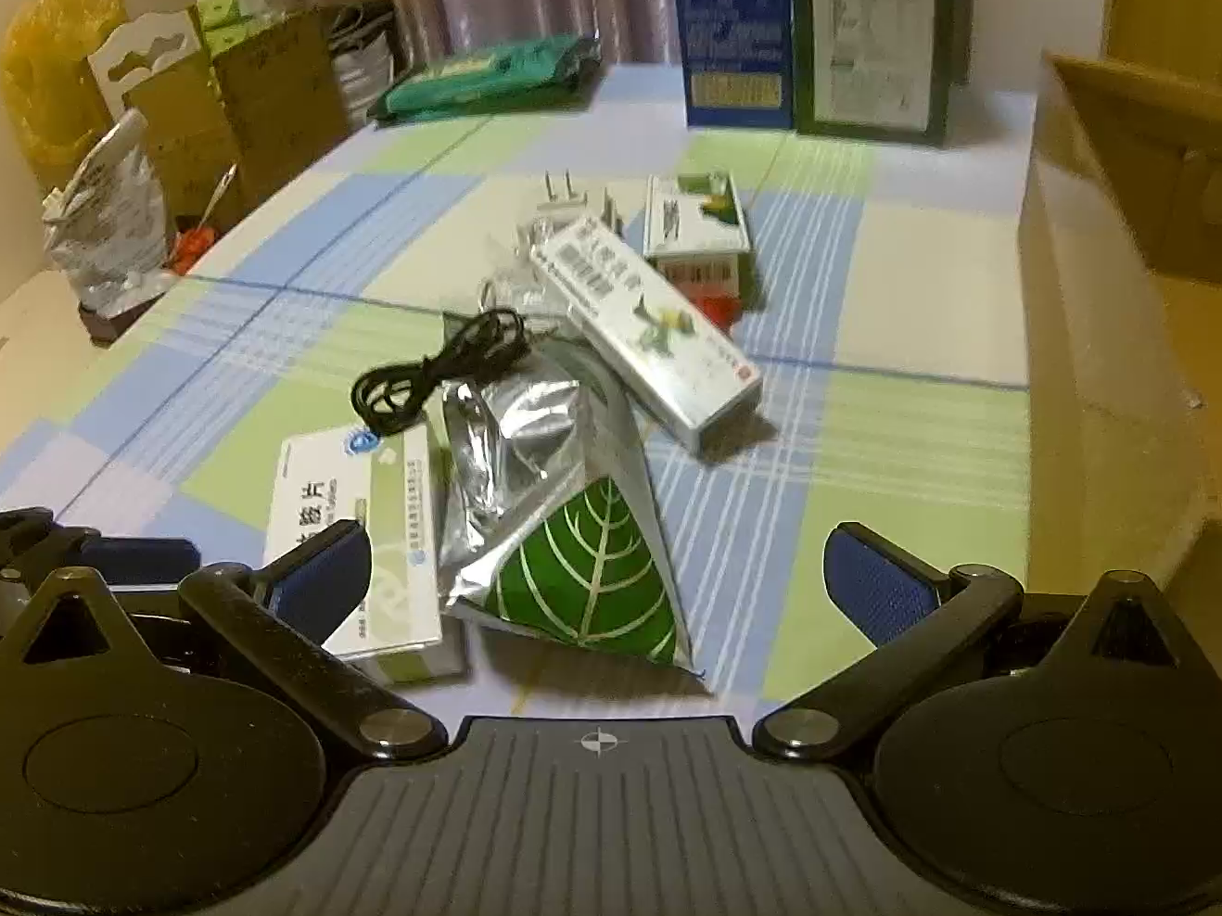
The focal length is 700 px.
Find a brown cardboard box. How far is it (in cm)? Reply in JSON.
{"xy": [1179, 240], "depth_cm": 31.5}
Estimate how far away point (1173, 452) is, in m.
0.107
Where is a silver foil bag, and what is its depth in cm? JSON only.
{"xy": [551, 546], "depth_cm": 21.0}
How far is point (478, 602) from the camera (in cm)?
19.5
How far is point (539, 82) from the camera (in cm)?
61.6
